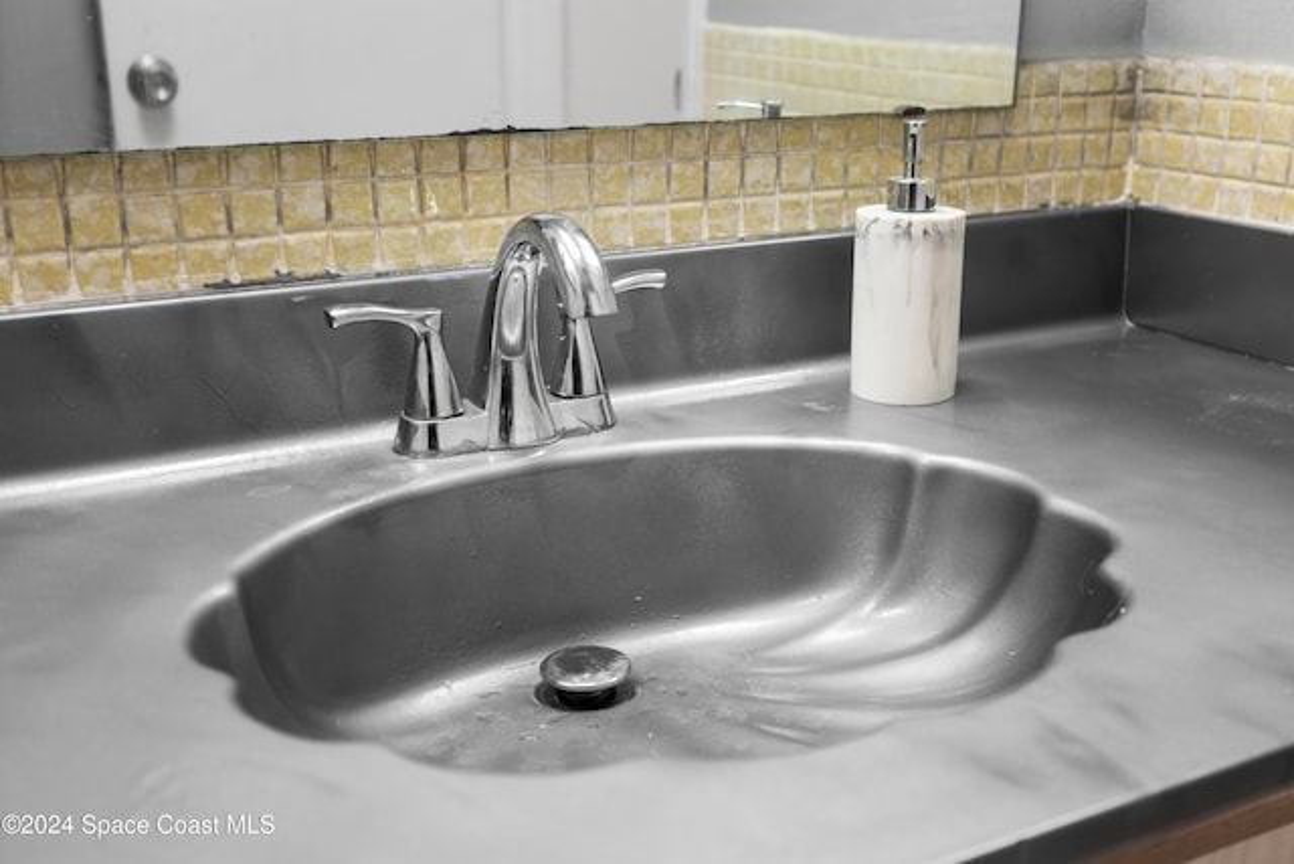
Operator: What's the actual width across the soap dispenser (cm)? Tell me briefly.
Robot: roughly 6.3cm
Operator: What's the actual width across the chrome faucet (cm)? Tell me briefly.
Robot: roughly 15.4cm
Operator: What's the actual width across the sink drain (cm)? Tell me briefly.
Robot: roughly 4.5cm
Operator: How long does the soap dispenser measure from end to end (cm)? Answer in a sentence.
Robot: I'd put the soap dispenser at 17.5cm.
